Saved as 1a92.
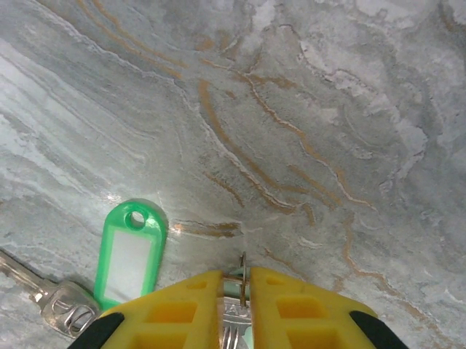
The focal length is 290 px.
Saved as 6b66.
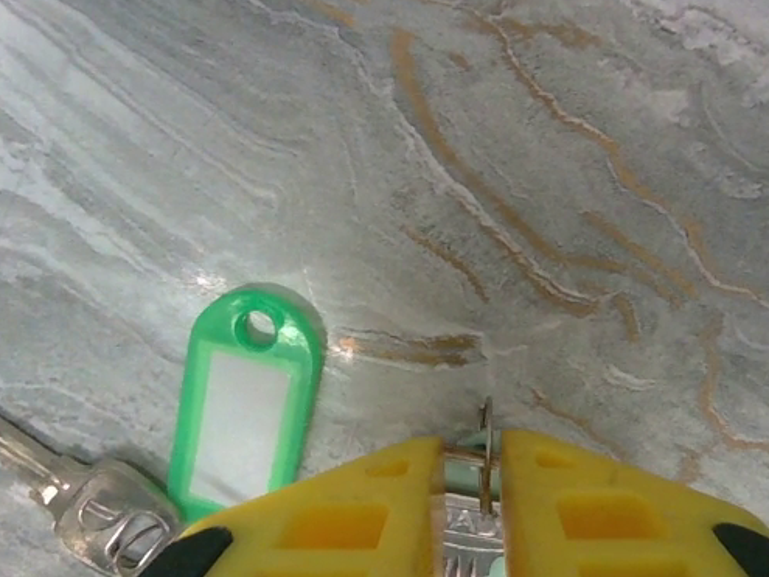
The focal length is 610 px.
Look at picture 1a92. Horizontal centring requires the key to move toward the right.
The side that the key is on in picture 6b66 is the left.
